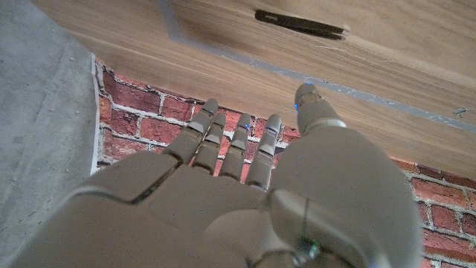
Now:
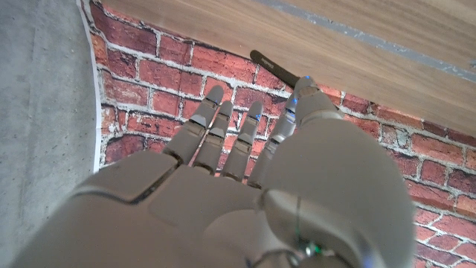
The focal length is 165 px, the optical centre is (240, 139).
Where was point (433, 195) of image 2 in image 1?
[454, 245]
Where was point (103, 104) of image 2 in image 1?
[99, 162]
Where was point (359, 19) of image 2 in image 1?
[351, 80]
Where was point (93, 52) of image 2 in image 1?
[98, 112]
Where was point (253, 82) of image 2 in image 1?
[251, 134]
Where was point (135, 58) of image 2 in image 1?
[138, 116]
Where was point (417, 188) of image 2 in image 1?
[435, 238]
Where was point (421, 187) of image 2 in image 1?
[438, 236]
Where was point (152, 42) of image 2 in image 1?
[156, 102]
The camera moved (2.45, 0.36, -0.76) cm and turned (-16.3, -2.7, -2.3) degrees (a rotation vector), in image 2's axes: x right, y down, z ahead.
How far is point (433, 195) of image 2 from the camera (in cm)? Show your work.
Match in image 1: (454, 245)
Lens distortion: small, but non-square pixels can throw off triangulation
Depth by eye: about 51.3 cm
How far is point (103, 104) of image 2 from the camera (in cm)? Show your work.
Match in image 1: (99, 162)
Lens distortion: small
Corrected for the turn = (99, 162) rotated by (16.3, 2.7, 2.3) degrees = (111, 109)
Shift in x = 111 - 103 = 8 px, too small to triangulate
Depth by eye: about 36.9 cm
